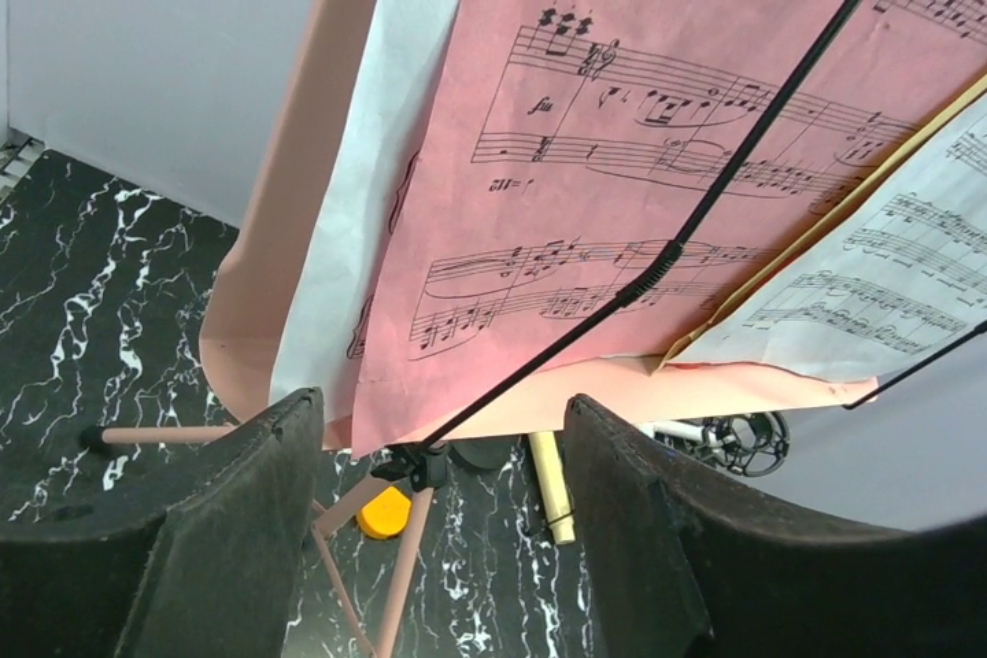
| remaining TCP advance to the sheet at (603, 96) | 4.3 cm |
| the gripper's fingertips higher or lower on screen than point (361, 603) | higher |
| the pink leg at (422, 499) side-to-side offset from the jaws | 1.7 cm to the left |
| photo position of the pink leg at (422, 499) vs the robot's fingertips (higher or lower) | lower |
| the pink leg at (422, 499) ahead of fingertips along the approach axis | 10.2 cm |
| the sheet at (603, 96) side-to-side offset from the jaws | 3.7 cm to the right |
